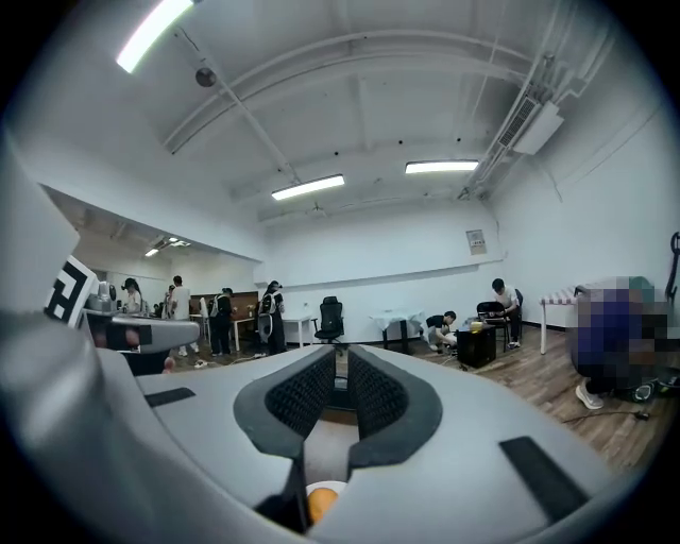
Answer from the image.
> From where this photo was taken, how far away is point (x=252, y=323)?
3.90 m
> Which is farther away in this picture, point (x=219, y=187) or point (x=444, y=351)?
Point (x=219, y=187)
> How much distance separates the camera from point (x=332, y=244)?
3.91 m
> Can you estimate how far point (x=443, y=271) is from point (x=332, y=244)?
2.67 m
> Depth to point (x=398, y=180), please.
3.15 m
